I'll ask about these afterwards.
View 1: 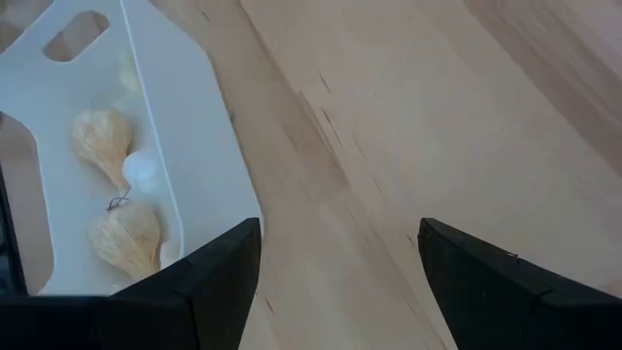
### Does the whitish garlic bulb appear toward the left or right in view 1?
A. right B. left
B

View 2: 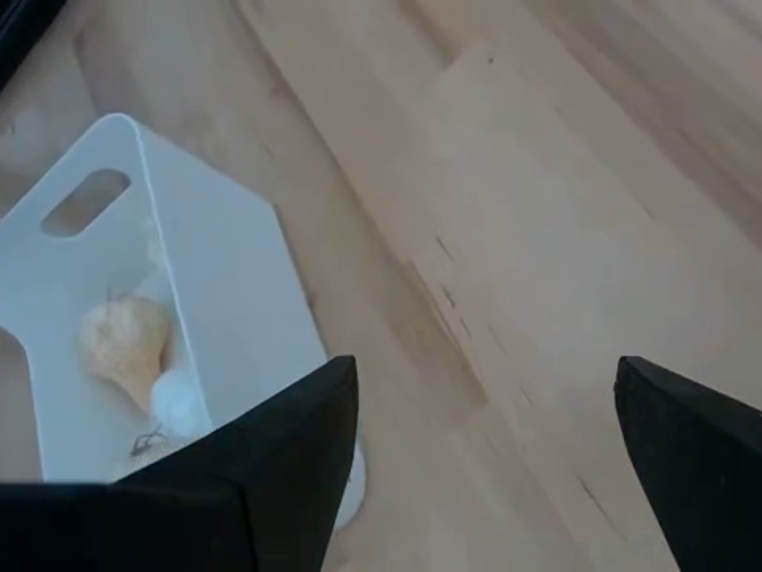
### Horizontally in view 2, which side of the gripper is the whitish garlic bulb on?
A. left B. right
A

